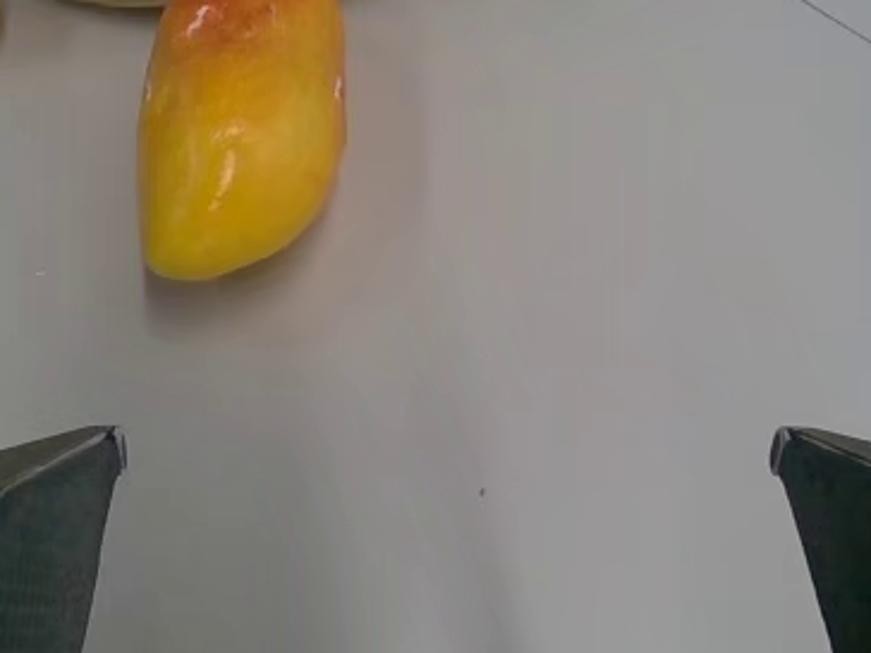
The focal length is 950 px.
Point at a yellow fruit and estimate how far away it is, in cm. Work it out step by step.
Position in the image: (242, 116)
Edge pixels: (142, 113), (343, 113)
Size in the image = 343 - 142 = 201 px
True size ~ 5.2 cm
Distance = focal length * true size / size in the image = 950 * 5.2 / 201 = 24.6 cm
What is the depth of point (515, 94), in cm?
29.5
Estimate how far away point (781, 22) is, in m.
0.310
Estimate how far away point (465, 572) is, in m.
0.214
